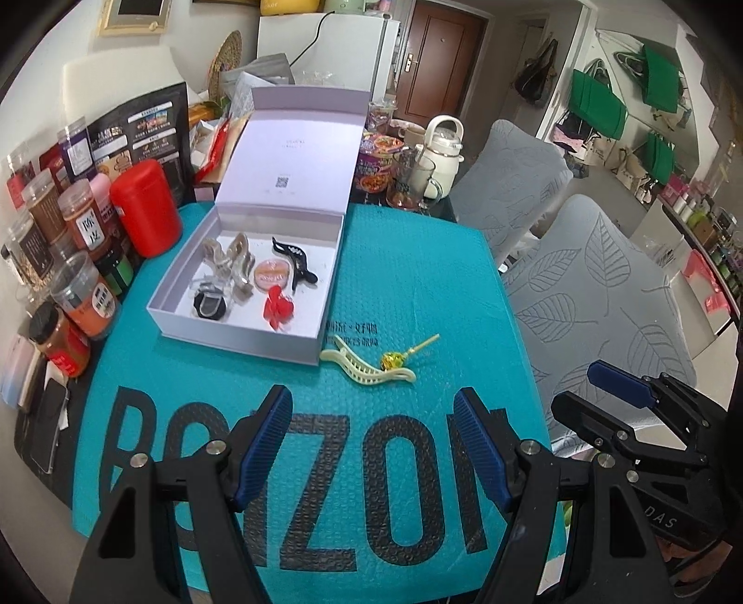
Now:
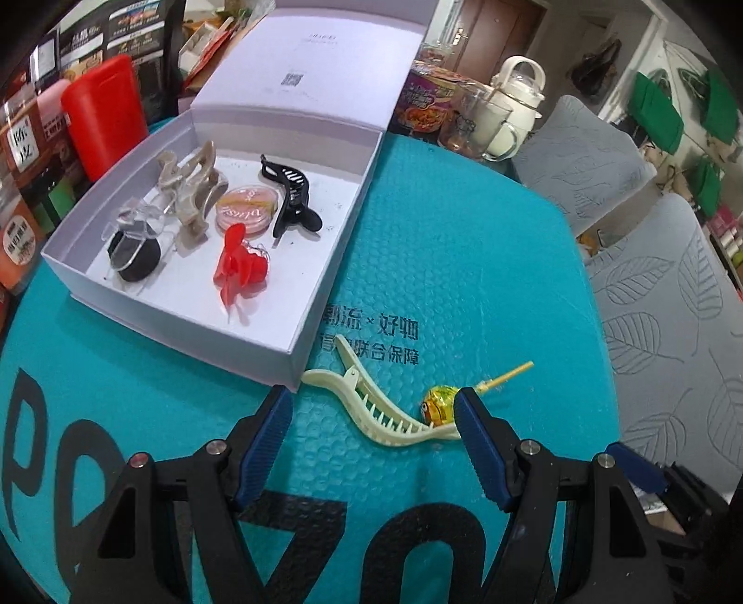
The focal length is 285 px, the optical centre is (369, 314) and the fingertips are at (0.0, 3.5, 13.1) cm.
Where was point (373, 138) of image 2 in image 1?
[339, 219]
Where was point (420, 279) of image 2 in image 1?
[376, 301]
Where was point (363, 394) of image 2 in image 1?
[350, 359]
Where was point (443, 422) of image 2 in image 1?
[391, 368]
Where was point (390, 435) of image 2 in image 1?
[365, 376]
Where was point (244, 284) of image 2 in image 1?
[282, 316]
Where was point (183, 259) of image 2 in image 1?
[241, 307]
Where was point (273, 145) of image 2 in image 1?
[276, 228]
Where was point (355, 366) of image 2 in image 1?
[345, 347]
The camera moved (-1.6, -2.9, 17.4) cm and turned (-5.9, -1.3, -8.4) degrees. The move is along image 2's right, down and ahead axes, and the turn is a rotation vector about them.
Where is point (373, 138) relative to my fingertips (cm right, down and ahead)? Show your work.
In image 1: (339, 219)
Lens distortion: too large to triangulate
Depth by eye ≈ 22.8 cm
Right of the camera ≈ 0.3 cm
Down from the camera ≈ -16.3 cm
From the fingertips = (right, down, depth) − fingertips = (0.3, -16.3, 22.8) − (0.0, 3.5, 13.1) = (0.3, -19.8, 9.7) cm
Between the fingers? no
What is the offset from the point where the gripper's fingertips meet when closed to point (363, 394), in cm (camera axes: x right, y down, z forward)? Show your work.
In image 1: (350, 359)
Lens distortion: small
With the camera's turn undone = (350, 359) rotated by (5.9, 1.3, 8.4) degrees = (352, 327)
Parallax in y = 327 − 394 = -67 px
Pixels from centre = 327 − 314 = 13 px
Depth = (focal length × move down − pixels from centre × move ahead) / parallax = (285 × (-2.9) − 13 × 17.4) / (-67) = (-826.5 − 226.2) / (-67) = -1052.7 / (-67) = 15.7 cm
Right of the camera = (x − centre x) × depth / focal length = (363 − 369) × 15.7 / 285 = -0.3 cm
Down from the camera = (y − centre y) × depth / focal length = (394 − 314) × 15.7 / 285 = 4.4 cm
From the fingertips = (right, down, depth) − fingertips = (-0.3, 4.4, 15.7) − (0.0, 3.5, 13.1) = (-0.3, 0.9, 2.6) cm
Between the fingers? no
